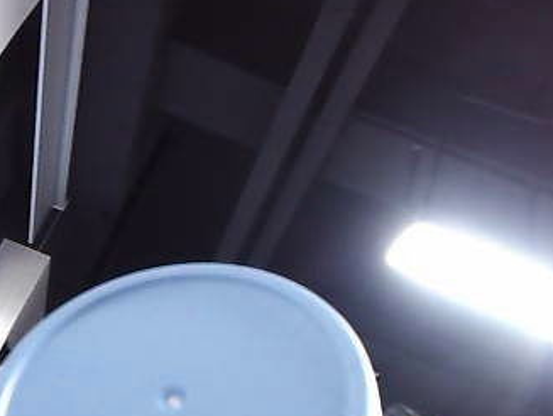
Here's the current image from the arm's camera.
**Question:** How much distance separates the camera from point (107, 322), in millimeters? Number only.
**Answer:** 112

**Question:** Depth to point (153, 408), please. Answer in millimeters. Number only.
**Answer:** 100

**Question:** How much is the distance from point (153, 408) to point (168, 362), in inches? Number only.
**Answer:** 0.3

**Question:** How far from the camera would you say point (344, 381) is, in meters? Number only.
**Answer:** 0.102

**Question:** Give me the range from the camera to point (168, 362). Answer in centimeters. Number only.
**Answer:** 10.6

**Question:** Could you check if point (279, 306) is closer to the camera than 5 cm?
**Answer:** No

